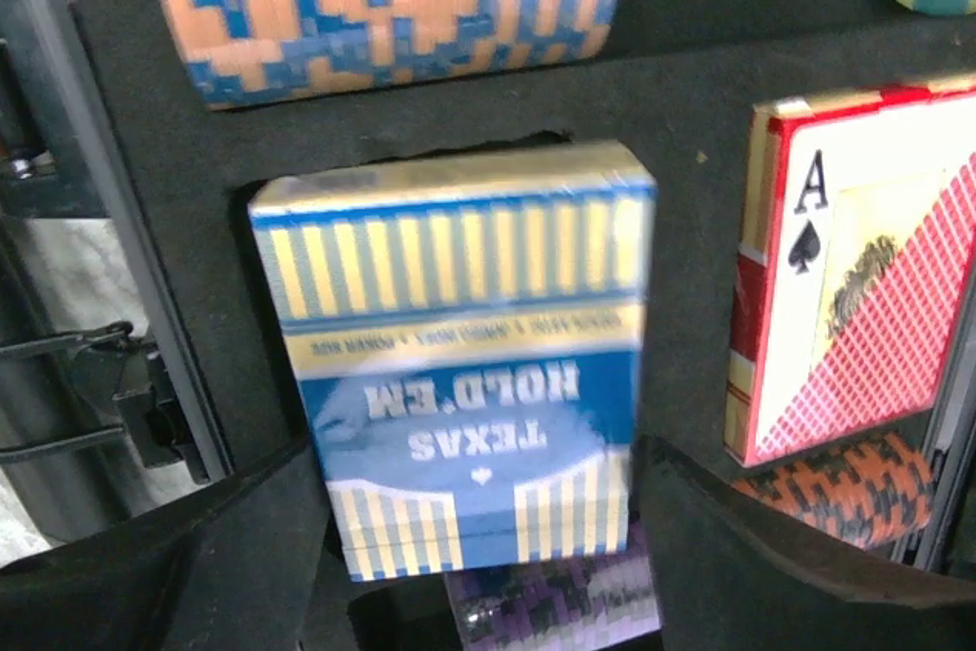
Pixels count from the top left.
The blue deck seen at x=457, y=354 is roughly 6.3 cm across.
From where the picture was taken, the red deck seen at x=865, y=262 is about 15.8 cm away.
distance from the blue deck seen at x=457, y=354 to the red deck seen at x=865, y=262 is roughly 10.4 cm
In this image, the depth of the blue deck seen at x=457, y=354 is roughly 12.0 cm.
